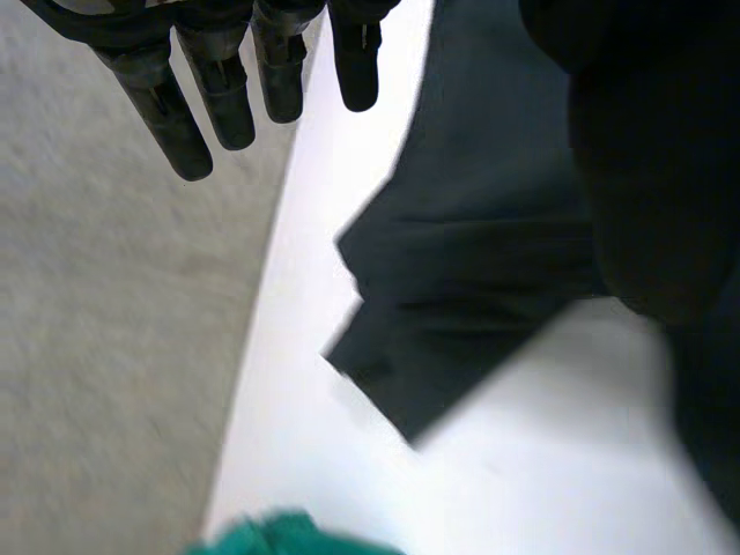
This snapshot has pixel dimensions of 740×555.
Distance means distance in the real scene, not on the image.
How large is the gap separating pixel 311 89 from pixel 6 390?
0.633 meters

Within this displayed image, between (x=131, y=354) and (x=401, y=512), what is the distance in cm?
47.0

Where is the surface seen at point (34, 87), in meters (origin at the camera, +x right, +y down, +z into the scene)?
(-0.449, -0.259, 0.599)

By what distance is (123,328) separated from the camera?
24.58 inches

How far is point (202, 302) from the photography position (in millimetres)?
688

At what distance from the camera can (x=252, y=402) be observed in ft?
2.038

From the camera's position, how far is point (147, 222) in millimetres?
658

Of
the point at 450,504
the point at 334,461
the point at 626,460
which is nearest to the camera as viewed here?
the point at 626,460

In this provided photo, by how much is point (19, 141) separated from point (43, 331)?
24.8 cm

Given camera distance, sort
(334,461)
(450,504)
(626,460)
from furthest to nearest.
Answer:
1. (334,461)
2. (450,504)
3. (626,460)

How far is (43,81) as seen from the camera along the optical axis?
60.6cm

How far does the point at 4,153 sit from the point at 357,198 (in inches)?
18.17

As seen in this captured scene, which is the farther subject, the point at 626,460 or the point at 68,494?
the point at 68,494

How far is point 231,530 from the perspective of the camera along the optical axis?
332 millimetres

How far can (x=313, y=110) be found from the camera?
0.751 metres

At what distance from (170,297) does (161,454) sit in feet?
0.727

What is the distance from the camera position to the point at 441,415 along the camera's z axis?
1.056 feet

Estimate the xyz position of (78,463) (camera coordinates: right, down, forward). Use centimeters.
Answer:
(-37.6, 23.3, 57.7)

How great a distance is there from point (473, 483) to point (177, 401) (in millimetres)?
505

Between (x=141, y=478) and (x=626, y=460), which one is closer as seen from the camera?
(x=626, y=460)

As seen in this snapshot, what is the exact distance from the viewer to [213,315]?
2.278ft

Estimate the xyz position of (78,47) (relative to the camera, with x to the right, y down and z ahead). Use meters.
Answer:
(-0.413, -0.329, 0.634)

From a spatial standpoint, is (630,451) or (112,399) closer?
(630,451)
